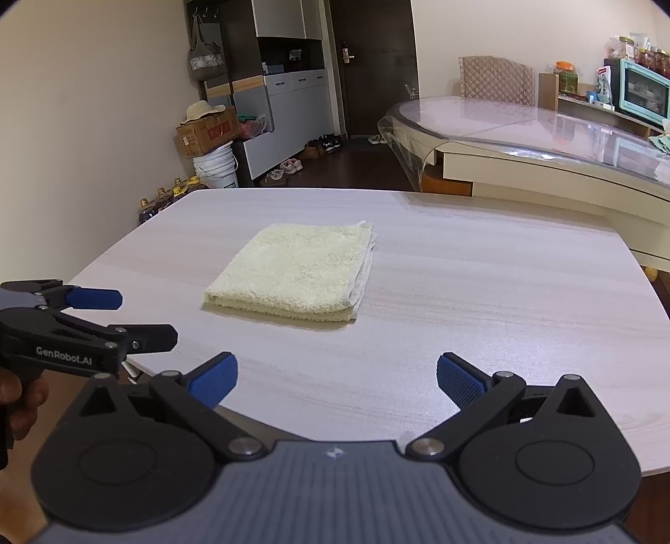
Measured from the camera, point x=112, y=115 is 1.3 m away.
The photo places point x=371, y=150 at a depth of 2.9 m.
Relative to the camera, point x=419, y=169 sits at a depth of 0.5 m.
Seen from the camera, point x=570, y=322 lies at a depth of 0.2 m.
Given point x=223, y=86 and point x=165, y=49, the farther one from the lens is point x=223, y=86.
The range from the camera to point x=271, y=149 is 2.4 m.
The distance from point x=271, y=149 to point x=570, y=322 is 2.5 m.
